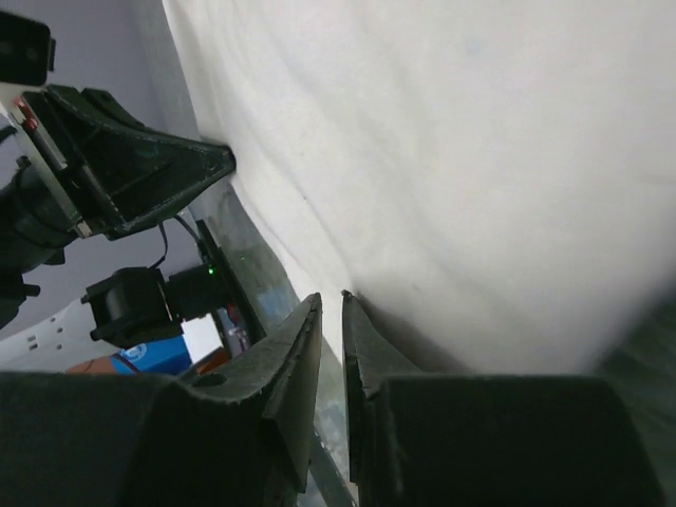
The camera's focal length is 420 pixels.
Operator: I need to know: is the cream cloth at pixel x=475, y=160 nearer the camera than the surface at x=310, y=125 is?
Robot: Yep
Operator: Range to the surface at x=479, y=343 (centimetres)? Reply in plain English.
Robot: Relative to the camera, the surface at x=479, y=343 sits at a depth of 9.5 cm.
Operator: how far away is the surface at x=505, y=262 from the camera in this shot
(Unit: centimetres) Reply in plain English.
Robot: Looking through the camera, the surface at x=505, y=262 is about 7.8 cm away.
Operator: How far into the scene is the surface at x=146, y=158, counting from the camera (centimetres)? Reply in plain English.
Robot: The surface at x=146, y=158 sits 26.2 cm from the camera.
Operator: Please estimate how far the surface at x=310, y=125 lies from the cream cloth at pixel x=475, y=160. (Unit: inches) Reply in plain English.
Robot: The distance of the surface at x=310, y=125 from the cream cloth at pixel x=475, y=160 is about 2.7 in.
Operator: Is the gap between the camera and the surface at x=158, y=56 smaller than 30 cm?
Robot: Nope
